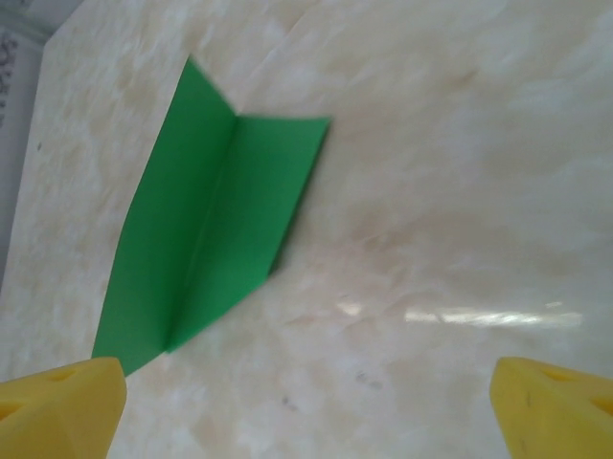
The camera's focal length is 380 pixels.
| the marbled beige worktop near <461, 192> distance to camera (cm) | 17 |
| the spot at <486, 282> depth value (cm) | 16 |
| the spot at <38, 55> distance to camera (cm) | 63 |
